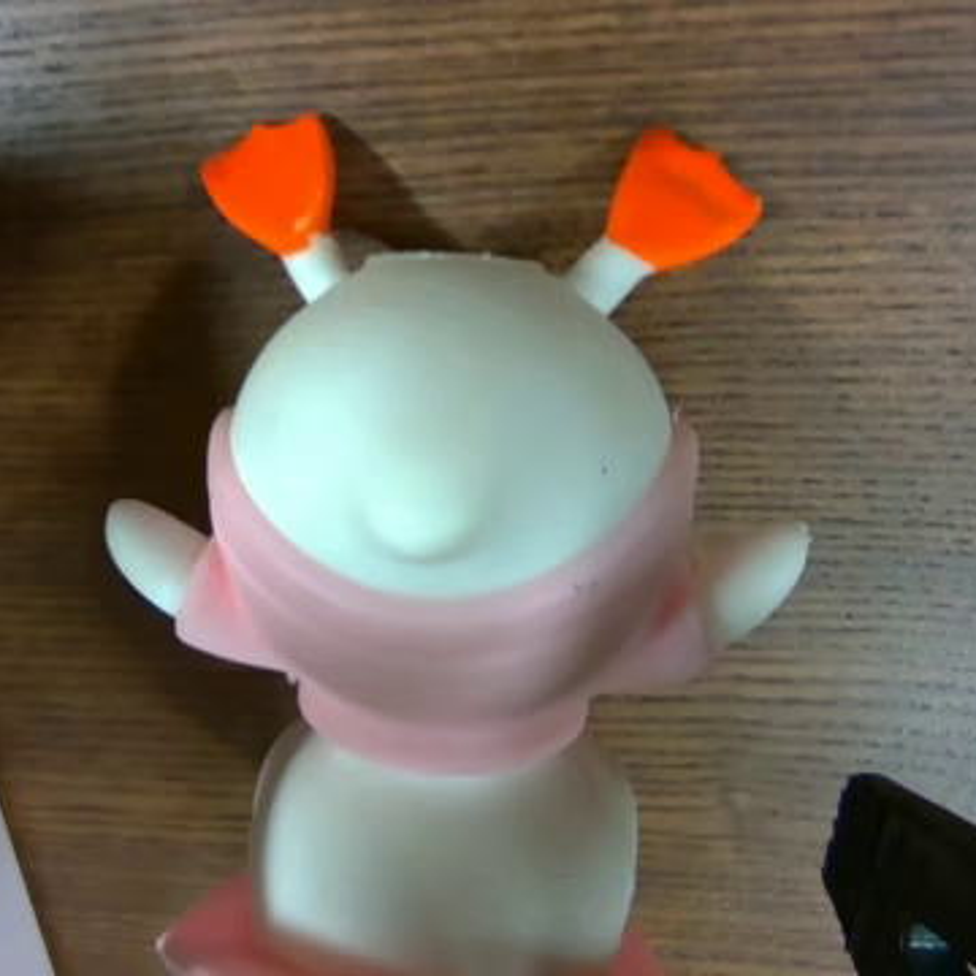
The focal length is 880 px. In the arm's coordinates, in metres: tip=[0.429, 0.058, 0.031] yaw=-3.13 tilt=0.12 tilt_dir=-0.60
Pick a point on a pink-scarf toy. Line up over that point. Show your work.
Pink-scarf toy: at (443, 543)
Going straight down, the gripper lands at: (419, 786)
Gap right in the image ≈ 0.003 m
Gap up in the image ≈ 0.034 m
Image right, in the arm's axes = (cos(yaw), sin(yaw)) = (cos(-3.13), sin(-3.13)) = (-1.000, -0.012)
Image up, in the arm's axes = (-sin(yaw), cos(yaw)) = (0.012, -1.000)
Move = gap right × image right + gap up × image up = 0.003 × (-1.000, -0.012) + 0.034 × (0.012, -1.000) = (-0.003, -0.034) m
Goal = tip + move = (0.429, 0.058) + (-0.003, -0.034) = (0.426, 0.024) m
Distance to move = √((-0.003)² + (-0.034)²) = 0.034 m
Lined up already (within 0.02 m)? 0.034 ≥ 0.02, so no
